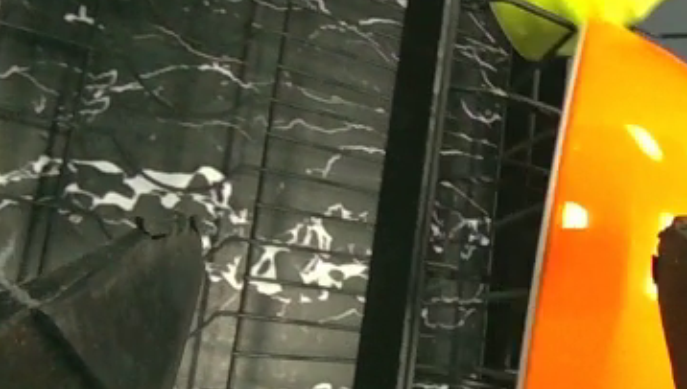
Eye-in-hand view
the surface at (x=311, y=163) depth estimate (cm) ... 45.5
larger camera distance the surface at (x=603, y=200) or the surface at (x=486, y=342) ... surface at (x=486, y=342)
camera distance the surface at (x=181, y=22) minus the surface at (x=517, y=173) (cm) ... -7.0
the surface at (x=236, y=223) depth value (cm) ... 43.1
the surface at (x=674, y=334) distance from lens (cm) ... 13.3
